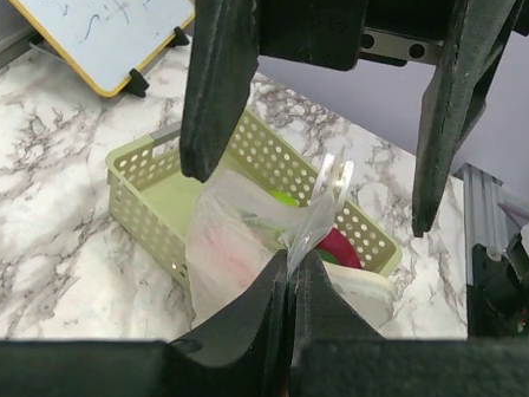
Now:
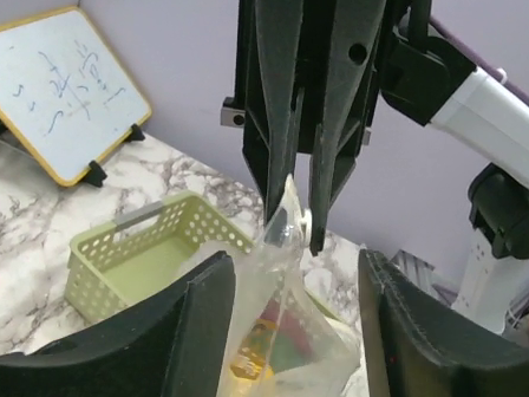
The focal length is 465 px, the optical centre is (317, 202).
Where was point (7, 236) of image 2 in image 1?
[52, 150]
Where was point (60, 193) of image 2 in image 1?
[103, 104]
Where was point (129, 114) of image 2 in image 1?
[171, 15]
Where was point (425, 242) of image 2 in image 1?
[495, 155]
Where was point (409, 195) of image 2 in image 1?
hidden
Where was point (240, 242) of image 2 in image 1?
[287, 156]
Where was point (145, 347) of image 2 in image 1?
on the gripper
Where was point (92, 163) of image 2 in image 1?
[132, 72]
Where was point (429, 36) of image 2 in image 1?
out of view
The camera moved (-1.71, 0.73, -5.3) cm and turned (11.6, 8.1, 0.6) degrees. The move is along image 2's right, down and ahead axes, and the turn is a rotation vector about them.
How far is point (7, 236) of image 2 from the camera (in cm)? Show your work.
In image 1: (52, 150)
Lens distortion: small
Without the rotation = (52, 150) rotated by (-11.6, -8.1, -0.6) degrees = (-43, 248)
Shift in x = -43 − 7 = -50 px
Pixels from centre = -43 − 317 = -360 px
Depth = (focal length × move right − pixels from centre × move ahead) ÷ shift = (465 × (-1.71) − (-360) × (-5.3)) ÷ (-50) = (-795.15 − 1908) ÷ (-50) = -2703.15 ÷ (-50) = 54.1 cm
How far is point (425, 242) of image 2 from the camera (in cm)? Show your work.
In image 1: (495, 155)
Lens distortion: small
Without the rotation = (495, 155) rotated by (-11.6, -8.1, -0.6) degrees = (423, 248)
Shift in y = 248 − 242 = 6 px, too small to triangulate
Estimated depth ≈ 98.4 cm
